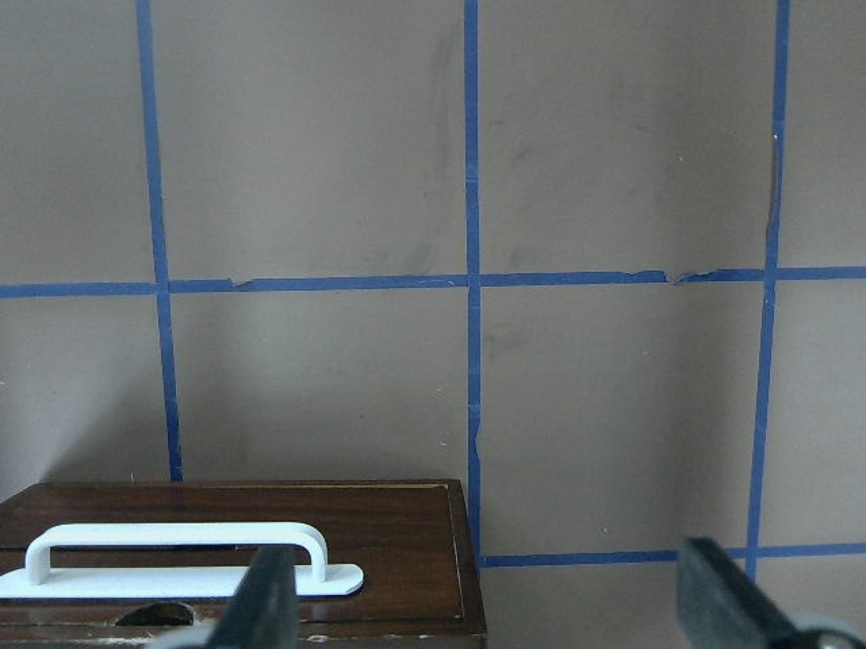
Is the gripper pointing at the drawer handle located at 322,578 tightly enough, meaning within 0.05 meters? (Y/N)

N

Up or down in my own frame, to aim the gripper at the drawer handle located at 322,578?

down

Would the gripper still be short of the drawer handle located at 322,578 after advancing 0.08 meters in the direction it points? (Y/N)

Y

